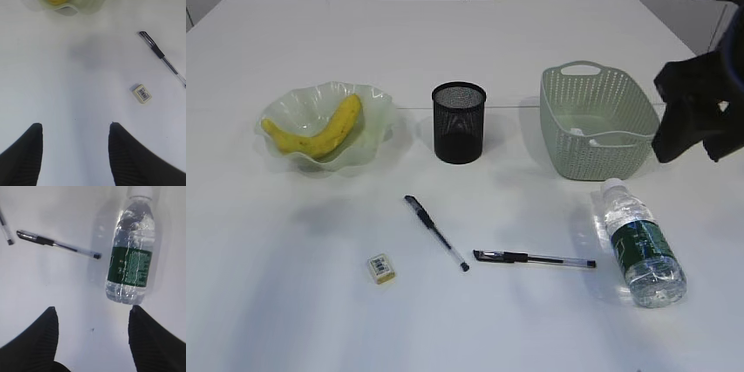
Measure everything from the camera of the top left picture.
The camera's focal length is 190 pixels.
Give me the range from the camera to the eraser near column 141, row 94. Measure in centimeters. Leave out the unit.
36.3
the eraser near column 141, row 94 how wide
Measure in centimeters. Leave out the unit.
3.4
